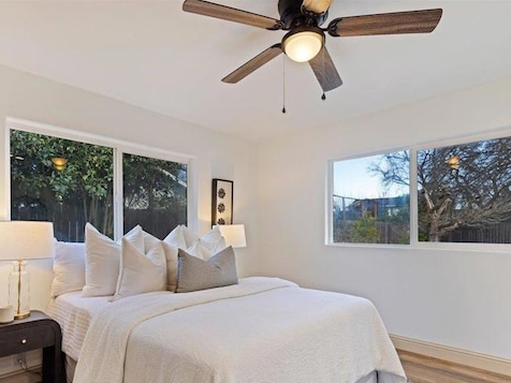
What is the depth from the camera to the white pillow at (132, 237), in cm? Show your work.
Edges: (124, 235), (145, 252)
Real size across the view: about 23.0 cm
Size in the image = sqrt((145 - 124)^2 + (252 - 235)^2) = 27 px
Focal length: about 320 px
Depth = focal length * real size / size in the image = 320 * 23.0 / 27 = 272.6 cm
